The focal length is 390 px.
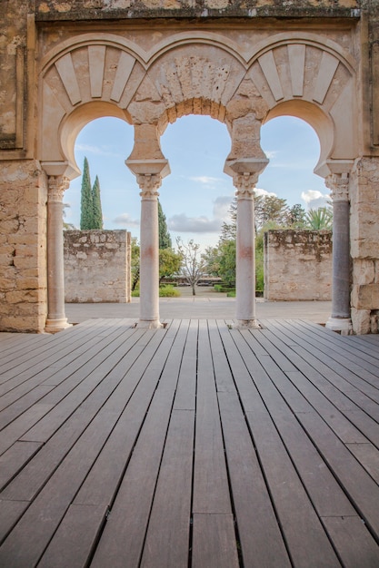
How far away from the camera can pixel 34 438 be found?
2072 millimetres

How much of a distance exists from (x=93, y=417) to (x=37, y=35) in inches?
229

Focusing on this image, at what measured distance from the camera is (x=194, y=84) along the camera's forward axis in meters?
5.77

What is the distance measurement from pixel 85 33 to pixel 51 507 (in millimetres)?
6302

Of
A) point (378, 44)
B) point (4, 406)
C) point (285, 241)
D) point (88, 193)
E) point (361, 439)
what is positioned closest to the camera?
point (361, 439)

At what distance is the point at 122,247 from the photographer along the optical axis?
11.0m

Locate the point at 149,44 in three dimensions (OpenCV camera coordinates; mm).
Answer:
(-589, -3540, 5773)

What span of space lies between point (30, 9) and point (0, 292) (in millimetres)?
4087

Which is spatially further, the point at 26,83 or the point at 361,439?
the point at 26,83

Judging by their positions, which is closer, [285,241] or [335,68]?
[335,68]

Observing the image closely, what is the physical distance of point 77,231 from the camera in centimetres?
1116

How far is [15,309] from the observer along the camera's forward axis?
18.5ft

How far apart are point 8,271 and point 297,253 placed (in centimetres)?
790

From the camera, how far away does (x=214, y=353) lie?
4223 millimetres

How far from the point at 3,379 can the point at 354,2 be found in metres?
6.58

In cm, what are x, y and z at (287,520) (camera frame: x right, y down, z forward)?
(35, 84, 138)

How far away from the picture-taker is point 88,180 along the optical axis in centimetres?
2522

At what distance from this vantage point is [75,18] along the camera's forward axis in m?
5.57

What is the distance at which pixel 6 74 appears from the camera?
5602 mm

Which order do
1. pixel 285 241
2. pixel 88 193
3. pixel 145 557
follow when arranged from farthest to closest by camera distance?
1. pixel 88 193
2. pixel 285 241
3. pixel 145 557

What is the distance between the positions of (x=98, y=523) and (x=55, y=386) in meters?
1.83

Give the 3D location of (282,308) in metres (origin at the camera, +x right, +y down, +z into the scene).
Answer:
(2.12, 0.57, 8.98)

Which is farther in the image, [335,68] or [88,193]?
[88,193]
